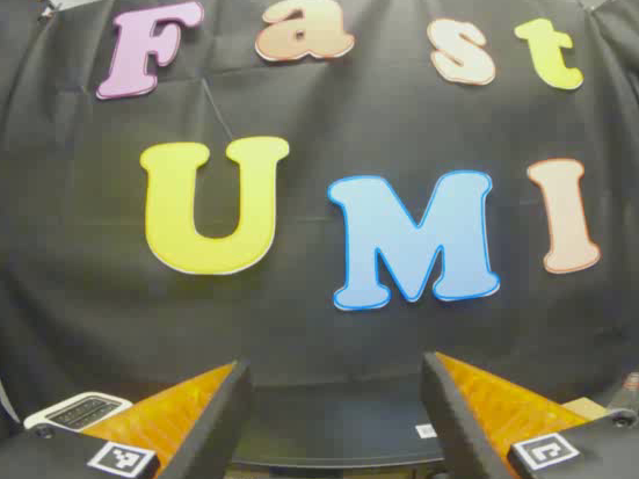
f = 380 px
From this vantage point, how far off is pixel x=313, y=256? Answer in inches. 29.1in
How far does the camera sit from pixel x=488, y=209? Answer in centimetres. 74.4cm
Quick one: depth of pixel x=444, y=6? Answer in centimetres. 80.7cm
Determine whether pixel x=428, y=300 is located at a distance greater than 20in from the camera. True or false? True
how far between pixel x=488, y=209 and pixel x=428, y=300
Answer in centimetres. 25.9cm
